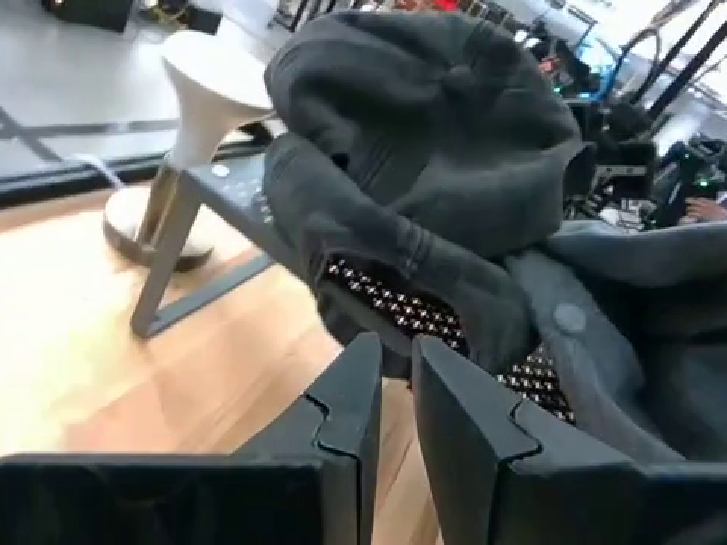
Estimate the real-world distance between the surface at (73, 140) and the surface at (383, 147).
226.2cm.

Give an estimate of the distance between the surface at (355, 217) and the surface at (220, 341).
22.1cm.

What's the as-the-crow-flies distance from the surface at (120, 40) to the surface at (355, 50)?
358.2cm.

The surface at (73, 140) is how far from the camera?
209.1cm.

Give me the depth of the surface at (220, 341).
39.5cm.

